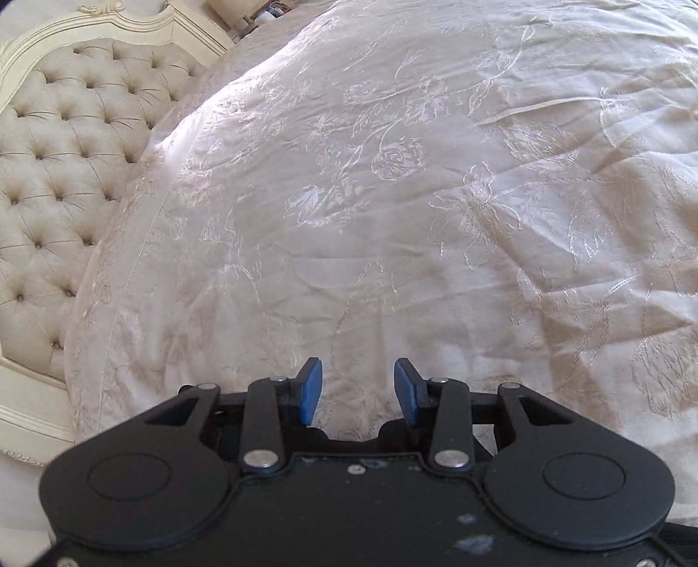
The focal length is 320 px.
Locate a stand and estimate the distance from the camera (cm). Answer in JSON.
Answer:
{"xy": [261, 17], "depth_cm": 110.3}

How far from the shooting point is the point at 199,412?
0.230 feet

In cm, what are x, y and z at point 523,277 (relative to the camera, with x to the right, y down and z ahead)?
(9.5, -0.5, 17.4)

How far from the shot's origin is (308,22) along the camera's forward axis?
68.8cm

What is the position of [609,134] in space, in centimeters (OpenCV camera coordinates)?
(17.5, -10.8, 16.1)

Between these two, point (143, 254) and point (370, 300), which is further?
point (143, 254)

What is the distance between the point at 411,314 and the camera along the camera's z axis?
0.206 metres

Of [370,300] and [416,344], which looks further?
[370,300]

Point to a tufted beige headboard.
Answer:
[66,174]

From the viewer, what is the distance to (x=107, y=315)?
0.484 metres

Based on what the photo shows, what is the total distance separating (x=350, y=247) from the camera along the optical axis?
0.258 meters

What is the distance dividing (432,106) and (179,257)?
16.79 inches

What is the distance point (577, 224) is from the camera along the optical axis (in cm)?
16.4

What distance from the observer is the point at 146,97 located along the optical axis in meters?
0.815

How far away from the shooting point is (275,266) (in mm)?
305

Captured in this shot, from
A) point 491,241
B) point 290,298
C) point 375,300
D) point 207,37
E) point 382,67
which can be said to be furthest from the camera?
point 207,37

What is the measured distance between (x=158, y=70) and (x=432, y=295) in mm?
1309

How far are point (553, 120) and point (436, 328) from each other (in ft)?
0.594

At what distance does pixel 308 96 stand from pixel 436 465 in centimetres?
51.9
